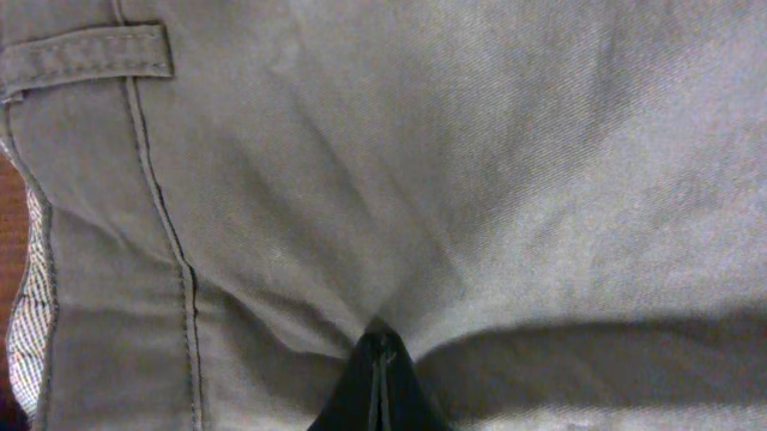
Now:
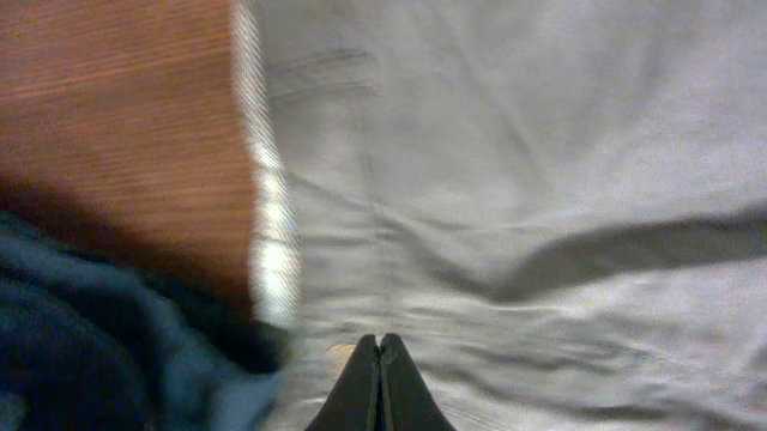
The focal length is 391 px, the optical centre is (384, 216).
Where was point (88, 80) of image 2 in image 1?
out of view
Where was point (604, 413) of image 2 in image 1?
out of view
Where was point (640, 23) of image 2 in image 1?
[641, 19]
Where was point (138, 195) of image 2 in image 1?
out of view
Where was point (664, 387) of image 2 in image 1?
out of view
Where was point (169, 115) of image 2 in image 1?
out of view
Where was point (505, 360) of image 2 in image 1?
out of view
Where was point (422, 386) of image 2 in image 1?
on the gripper
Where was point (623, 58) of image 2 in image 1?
[618, 72]
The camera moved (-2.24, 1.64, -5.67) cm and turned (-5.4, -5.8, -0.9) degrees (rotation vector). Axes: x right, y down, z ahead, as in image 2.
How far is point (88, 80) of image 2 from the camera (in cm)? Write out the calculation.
Same point in image 1: out of view, so can't triangulate
Estimated depth ≈ 19.5 cm
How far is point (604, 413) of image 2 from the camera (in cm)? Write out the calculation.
Same point in image 1: out of view, so can't triangulate
Estimated depth ≈ 16.2 cm
